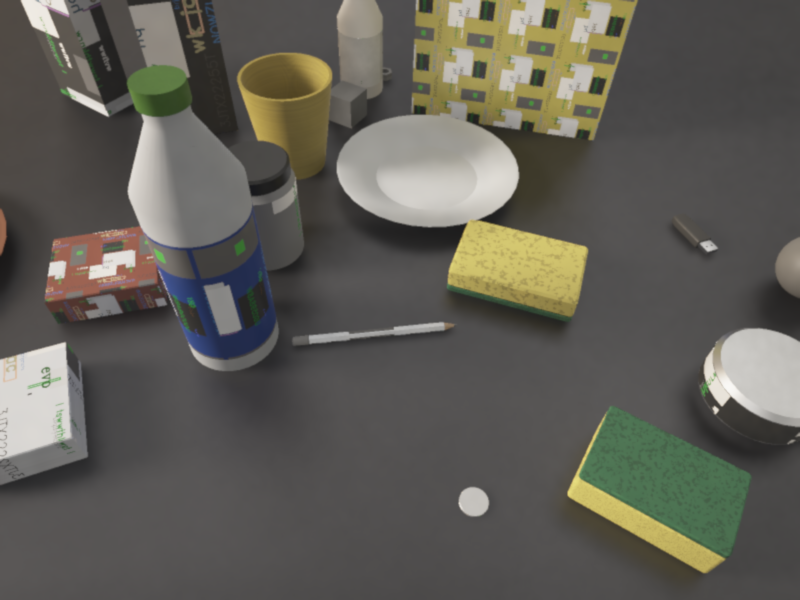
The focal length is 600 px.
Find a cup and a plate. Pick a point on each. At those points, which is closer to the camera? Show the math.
Cup: at (290, 116), depth ≈ 54.8 cm
Plate: at (427, 170), depth ≈ 62.4 cm
Depths: 54.8 < 62.4
Closer: cup
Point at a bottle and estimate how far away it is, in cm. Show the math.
Location: (200, 226)
Opposite edges: (145, 237), (250, 196)
Apparent size = sqrt((250 - 145)^2 + (237 - 196)^2) = 113 px
Actual size ≈ 6.8 cm
Depth = focal length * actual size / apparent size = 600 * 6.8 / 113 = 36.1 cm
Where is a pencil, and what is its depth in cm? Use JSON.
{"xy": [370, 333], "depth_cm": 48.0}
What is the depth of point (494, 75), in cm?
64.1
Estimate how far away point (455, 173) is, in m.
0.622
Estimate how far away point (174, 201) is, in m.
0.340
